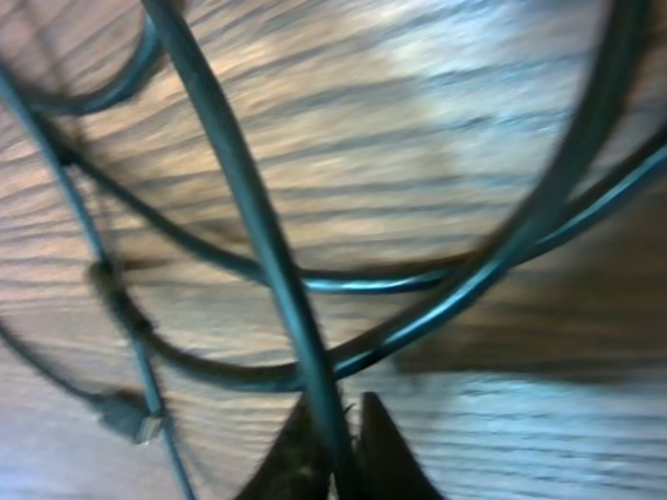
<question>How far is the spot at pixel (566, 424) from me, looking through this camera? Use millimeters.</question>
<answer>Depth: 89mm.</answer>
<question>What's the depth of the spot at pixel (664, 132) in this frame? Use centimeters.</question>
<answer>Roughly 6.2cm from the viewpoint.</answer>
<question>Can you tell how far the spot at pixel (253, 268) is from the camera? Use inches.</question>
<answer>That's 4.3in.</answer>
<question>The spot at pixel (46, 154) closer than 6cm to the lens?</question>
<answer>Nope</answer>
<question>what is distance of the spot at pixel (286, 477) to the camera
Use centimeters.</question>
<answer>6.1cm, roughly.</answer>
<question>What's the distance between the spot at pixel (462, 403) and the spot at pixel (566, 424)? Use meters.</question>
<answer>Somewhere around 0.021m.</answer>
